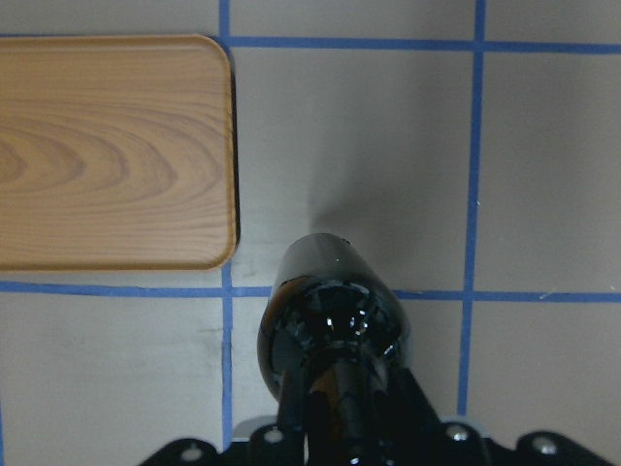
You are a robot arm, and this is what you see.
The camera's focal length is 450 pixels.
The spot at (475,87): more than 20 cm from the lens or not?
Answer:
yes
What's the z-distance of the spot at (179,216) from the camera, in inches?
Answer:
The camera is 17.3 in from the spot at (179,216).
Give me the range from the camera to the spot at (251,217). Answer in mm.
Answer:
That's 443 mm.
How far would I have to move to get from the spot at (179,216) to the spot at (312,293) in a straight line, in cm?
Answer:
About 28.3 cm, straight-line.
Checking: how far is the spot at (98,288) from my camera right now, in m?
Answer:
0.451 m, roughly.
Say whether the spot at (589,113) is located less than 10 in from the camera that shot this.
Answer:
no
